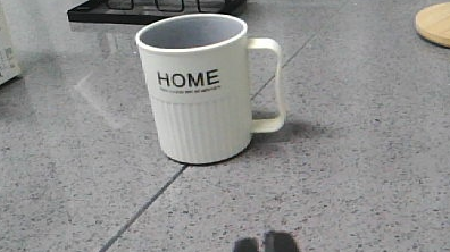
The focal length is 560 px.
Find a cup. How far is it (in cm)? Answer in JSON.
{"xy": [193, 55], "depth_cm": 38.3}
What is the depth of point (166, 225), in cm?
37.3
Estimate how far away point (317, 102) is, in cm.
51.2
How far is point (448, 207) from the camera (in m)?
0.37
